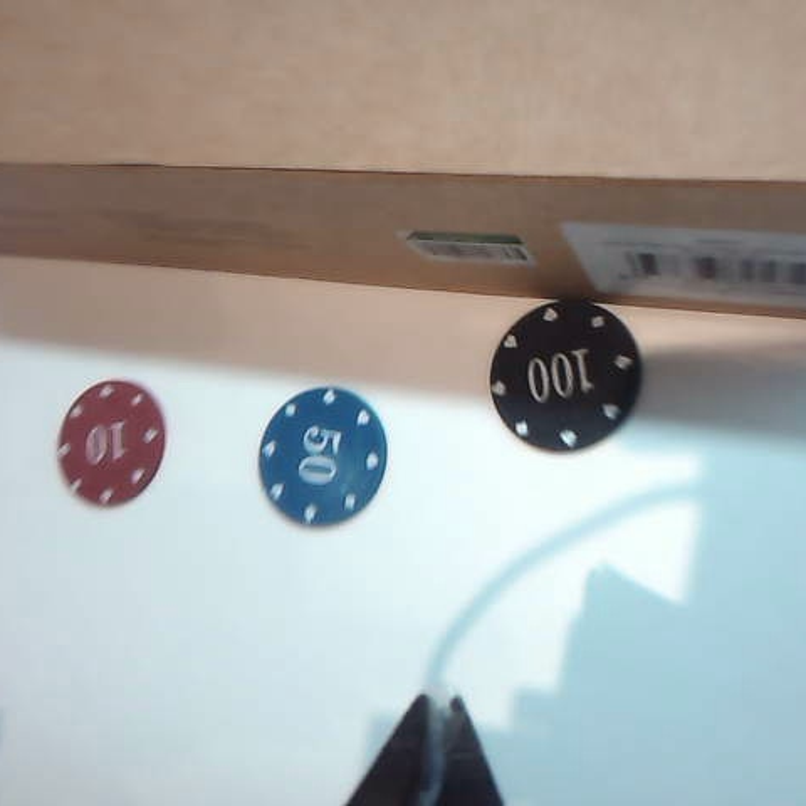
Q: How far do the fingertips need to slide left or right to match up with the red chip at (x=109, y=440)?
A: That's 113 millimeters to the left.
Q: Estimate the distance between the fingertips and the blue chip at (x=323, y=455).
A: Distance is 119 millimeters.
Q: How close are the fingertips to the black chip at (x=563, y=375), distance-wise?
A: Around 104 millimeters, I'd say.
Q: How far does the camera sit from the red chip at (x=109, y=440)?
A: Its depth is about 229 millimeters.
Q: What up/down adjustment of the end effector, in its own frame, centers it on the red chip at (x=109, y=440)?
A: Move the gripper 48 millimeters down.
